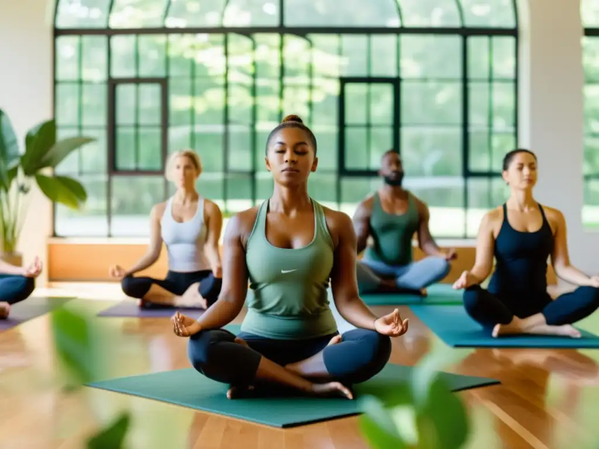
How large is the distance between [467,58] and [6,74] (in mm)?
4060

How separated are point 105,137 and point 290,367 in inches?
217

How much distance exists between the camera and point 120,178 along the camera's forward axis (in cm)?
805

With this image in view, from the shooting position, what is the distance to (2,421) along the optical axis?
270cm

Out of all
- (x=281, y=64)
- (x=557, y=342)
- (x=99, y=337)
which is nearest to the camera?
(x=99, y=337)

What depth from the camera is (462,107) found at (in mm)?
8039

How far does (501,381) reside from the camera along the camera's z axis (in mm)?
3336

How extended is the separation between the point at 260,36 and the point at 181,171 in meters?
2.88

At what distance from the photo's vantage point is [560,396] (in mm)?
3107

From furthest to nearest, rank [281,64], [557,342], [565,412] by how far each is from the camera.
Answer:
1. [281,64]
2. [557,342]
3. [565,412]

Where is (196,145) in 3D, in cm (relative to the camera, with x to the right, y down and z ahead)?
(-94, -72, 805)

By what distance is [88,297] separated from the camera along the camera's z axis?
249 inches

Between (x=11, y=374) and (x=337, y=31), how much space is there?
5.23 metres

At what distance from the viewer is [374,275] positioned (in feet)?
20.1

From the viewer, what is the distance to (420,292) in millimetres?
6105

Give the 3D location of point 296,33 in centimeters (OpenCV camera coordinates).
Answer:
(-2, -171, 788)

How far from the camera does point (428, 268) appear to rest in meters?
5.96

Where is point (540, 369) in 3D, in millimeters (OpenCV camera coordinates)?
(986, 591, 3613)

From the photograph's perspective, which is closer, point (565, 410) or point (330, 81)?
point (565, 410)

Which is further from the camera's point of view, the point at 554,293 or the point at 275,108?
the point at 275,108

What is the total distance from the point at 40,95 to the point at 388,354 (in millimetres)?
5712

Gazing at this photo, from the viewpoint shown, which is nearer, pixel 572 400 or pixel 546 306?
pixel 572 400

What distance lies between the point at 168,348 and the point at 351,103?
4.40 metres
